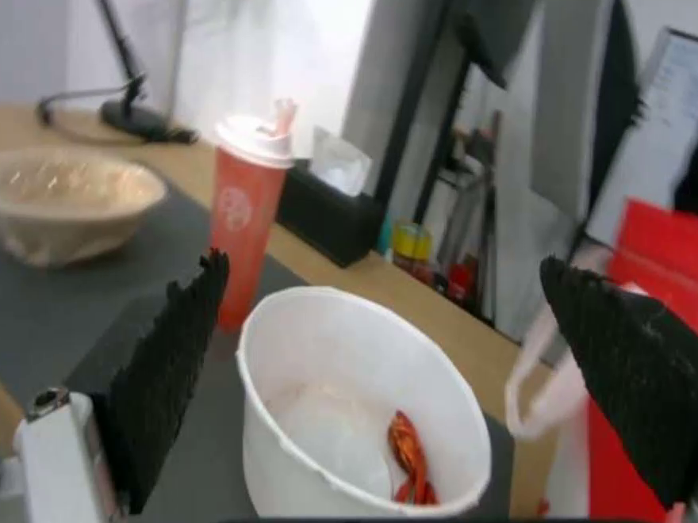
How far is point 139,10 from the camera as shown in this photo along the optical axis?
1.058 meters

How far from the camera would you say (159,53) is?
105.1 centimetres

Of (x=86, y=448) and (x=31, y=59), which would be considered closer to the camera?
(x=86, y=448)

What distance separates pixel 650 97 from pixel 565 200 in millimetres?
1242

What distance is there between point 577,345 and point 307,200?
0.681m

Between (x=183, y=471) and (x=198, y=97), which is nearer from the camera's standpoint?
(x=183, y=471)

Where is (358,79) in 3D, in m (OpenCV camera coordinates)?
(0.022, -0.304, 0.859)

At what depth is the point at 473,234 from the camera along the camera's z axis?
2778 mm

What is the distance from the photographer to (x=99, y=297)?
46.9cm

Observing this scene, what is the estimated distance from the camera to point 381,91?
0.963m

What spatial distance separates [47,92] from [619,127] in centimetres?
185.4

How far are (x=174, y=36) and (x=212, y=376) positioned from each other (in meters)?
0.856

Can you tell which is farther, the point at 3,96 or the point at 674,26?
the point at 674,26

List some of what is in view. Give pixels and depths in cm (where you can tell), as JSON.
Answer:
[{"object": "tilted beige pulp bowl", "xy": [55, 200]}, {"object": "white lid", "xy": [252, 143], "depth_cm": 41.3}, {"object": "red-and-white takeout bag", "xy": [674, 252], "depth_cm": 16.4}]

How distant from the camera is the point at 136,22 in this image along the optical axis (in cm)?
106.8

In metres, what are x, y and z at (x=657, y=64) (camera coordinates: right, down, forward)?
(1.729, -0.829, 2.114)

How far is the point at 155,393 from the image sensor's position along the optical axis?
88 millimetres

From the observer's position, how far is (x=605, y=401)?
0.099m
